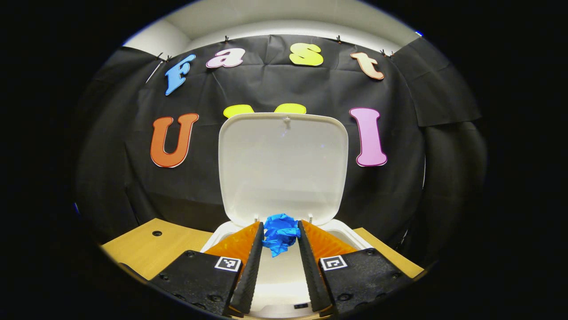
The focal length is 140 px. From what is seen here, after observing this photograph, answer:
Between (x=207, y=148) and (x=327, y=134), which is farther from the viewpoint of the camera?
(x=207, y=148)

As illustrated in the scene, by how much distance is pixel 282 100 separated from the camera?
0.54 m

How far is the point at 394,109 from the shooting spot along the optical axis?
509 millimetres

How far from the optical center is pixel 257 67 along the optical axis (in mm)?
526

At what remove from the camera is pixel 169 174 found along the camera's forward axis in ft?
1.55

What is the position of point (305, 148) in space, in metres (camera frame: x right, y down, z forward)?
(0.030, -0.023, 0.179)

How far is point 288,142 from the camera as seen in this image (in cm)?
17.8

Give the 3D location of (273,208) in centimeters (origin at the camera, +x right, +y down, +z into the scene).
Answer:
(-1.1, 6.8, 18.6)

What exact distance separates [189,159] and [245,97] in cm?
37.2

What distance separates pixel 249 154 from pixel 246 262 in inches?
5.52

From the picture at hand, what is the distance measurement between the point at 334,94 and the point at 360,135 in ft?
0.80

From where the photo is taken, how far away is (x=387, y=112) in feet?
1.69

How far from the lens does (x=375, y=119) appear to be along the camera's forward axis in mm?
518

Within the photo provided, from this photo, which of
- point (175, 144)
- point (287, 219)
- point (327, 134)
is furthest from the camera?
point (175, 144)

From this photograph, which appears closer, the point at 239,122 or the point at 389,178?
the point at 239,122

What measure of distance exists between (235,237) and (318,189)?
0.408 ft

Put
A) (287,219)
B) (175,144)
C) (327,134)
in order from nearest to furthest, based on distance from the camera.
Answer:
1. (287,219)
2. (327,134)
3. (175,144)

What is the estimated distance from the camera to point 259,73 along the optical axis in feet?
1.74

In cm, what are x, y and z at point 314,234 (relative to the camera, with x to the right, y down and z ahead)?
(2.9, 7.1, 11.0)

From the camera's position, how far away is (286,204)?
0.610 ft

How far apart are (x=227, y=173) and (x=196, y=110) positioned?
0.52 meters

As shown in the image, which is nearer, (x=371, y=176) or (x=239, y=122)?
(x=239, y=122)

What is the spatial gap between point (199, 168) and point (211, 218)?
0.23 metres
